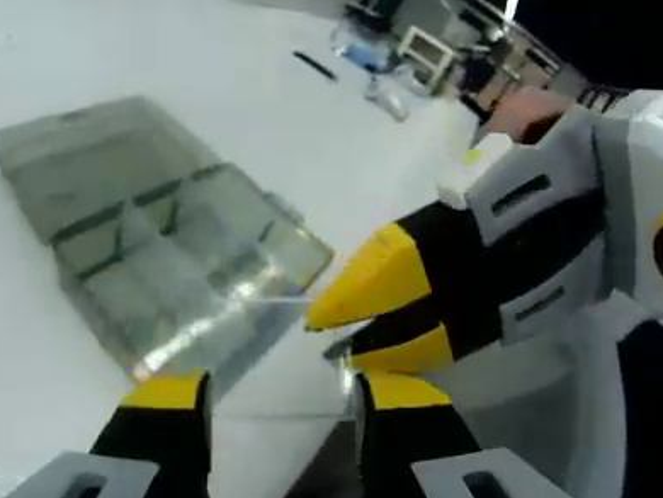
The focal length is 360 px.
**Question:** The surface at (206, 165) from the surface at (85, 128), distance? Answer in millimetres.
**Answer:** 113

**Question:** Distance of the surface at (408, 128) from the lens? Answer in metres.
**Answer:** 0.763

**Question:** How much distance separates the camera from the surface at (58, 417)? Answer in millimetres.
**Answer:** 138

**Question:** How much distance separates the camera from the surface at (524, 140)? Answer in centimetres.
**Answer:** 12.0

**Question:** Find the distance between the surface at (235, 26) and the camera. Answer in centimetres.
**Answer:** 70.5

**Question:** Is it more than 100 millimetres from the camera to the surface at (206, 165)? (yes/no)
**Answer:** Yes.

